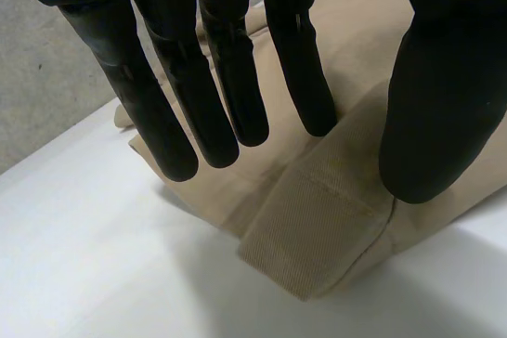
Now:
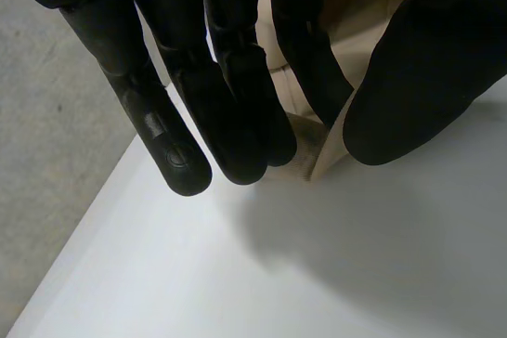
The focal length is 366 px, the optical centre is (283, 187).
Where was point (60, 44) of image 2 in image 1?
[62, 18]
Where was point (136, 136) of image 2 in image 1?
[97, 112]
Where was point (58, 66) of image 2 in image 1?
[53, 34]
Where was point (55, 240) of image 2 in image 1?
out of view
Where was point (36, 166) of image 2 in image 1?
[0, 104]
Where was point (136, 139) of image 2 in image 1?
[96, 114]
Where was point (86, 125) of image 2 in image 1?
[57, 88]
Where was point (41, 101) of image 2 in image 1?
[26, 55]
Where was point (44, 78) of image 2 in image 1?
[36, 39]
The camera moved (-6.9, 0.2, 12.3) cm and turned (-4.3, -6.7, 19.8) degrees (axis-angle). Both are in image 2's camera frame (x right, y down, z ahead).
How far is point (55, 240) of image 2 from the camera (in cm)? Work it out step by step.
Match in image 1: out of view, so can't triangulate
Depth by eye ≈ 51.8 cm
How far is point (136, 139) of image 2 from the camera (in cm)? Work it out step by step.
Match in image 1: (96, 114)
Lens distortion: small
Without the rotation = (96, 114) rotated by (4.3, 6.7, -19.8) degrees = (127, 148)
Parallax in x = 127 - 136 = -9 px, too small to triangulate
Depth by eye ≈ 52.2 cm
